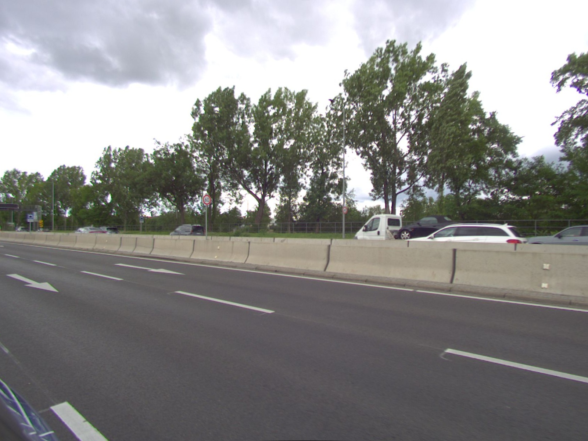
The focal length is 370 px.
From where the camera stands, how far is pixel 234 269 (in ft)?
39.2

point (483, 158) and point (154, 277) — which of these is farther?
point (483, 158)

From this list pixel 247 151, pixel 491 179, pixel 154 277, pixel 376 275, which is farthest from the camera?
pixel 247 151

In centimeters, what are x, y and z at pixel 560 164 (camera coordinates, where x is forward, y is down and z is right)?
(2998, -458, 2238)

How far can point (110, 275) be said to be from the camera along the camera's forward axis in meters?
11.3

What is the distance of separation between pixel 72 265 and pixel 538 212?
105 feet

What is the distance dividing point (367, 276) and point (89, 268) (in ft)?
34.1

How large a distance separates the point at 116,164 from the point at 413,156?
61.2 metres

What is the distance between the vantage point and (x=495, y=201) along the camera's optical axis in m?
32.4

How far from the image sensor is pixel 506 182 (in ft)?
101

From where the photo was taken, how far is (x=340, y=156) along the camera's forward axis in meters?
42.7

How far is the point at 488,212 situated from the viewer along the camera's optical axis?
3123cm

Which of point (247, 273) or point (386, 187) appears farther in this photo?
point (386, 187)

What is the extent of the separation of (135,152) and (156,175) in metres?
37.6

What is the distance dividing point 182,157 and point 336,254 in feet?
137

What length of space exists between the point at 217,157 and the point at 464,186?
2924cm

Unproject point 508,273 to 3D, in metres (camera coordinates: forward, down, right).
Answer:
(7.19, 1.03, 4.29)

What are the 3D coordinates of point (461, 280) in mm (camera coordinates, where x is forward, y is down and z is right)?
(7722, 1246, 3582)

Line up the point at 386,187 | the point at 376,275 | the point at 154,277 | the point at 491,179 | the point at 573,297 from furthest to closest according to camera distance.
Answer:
1. the point at 386,187
2. the point at 491,179
3. the point at 154,277
4. the point at 376,275
5. the point at 573,297

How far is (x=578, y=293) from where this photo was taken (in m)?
6.30

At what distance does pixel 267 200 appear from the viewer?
48.7m

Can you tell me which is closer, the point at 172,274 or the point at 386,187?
the point at 172,274

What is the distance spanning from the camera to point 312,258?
422 inches
